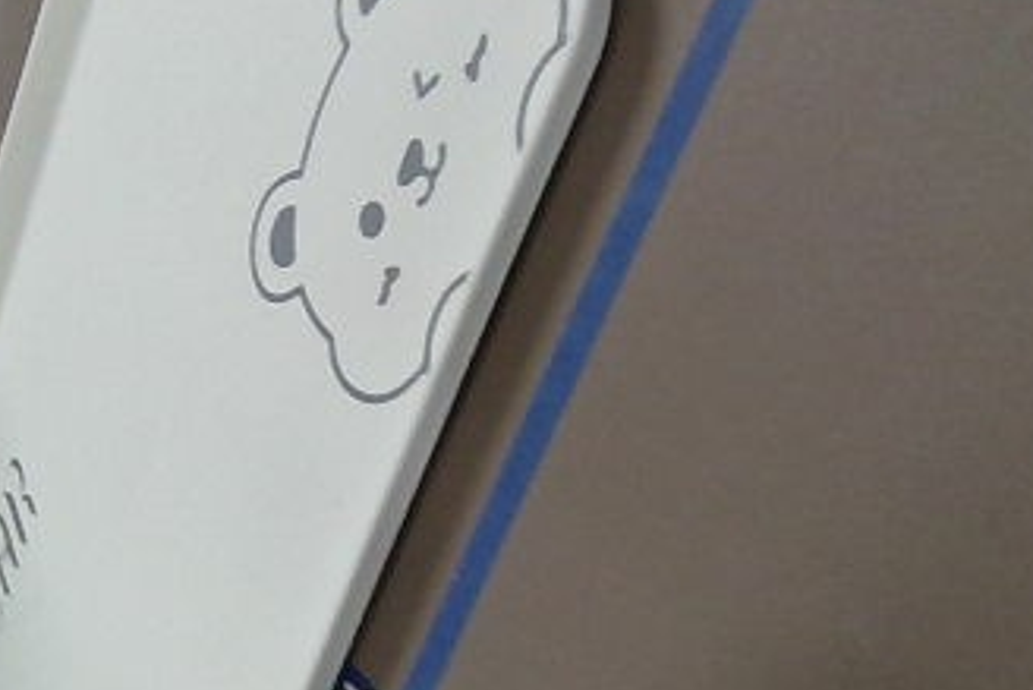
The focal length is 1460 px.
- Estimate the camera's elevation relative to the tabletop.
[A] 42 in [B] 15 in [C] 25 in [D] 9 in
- [D]
